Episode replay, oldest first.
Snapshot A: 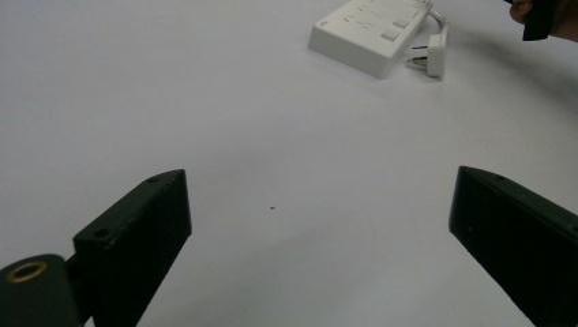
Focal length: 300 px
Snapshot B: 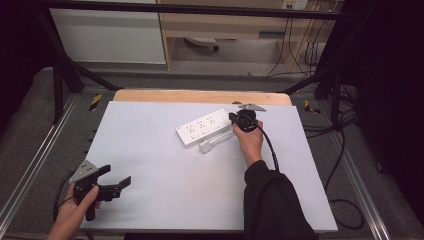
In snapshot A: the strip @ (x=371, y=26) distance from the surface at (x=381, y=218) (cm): 23.2
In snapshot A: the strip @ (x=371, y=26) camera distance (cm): 32.2
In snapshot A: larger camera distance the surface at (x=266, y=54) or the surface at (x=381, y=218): surface at (x=266, y=54)
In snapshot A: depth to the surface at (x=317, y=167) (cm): 20.5
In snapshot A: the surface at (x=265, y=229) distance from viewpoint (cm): 16.7
